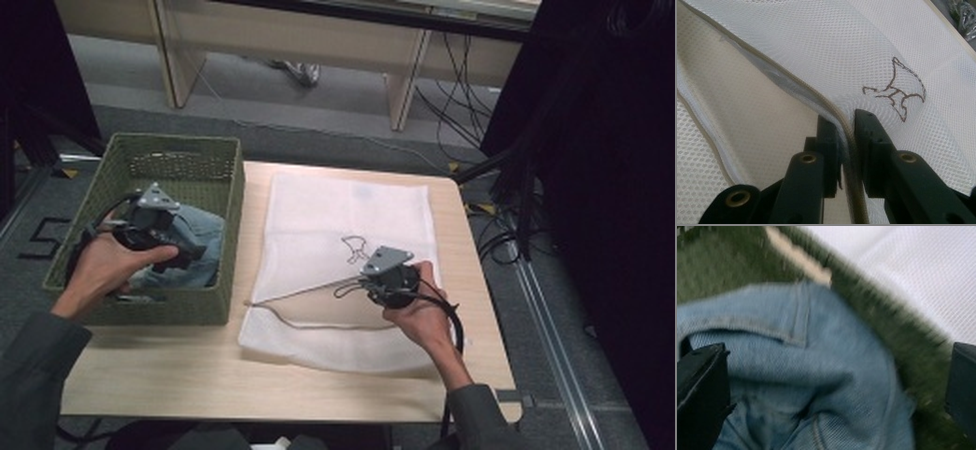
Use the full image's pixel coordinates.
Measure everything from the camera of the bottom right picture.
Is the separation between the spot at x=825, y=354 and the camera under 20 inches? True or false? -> True
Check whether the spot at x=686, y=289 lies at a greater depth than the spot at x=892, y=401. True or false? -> True
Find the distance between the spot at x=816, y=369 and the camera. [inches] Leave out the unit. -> 7.1
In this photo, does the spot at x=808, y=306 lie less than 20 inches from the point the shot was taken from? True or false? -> True
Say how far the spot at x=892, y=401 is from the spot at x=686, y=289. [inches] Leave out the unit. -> 9.3
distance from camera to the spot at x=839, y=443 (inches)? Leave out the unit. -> 7.2
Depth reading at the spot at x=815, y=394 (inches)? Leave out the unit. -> 7.5
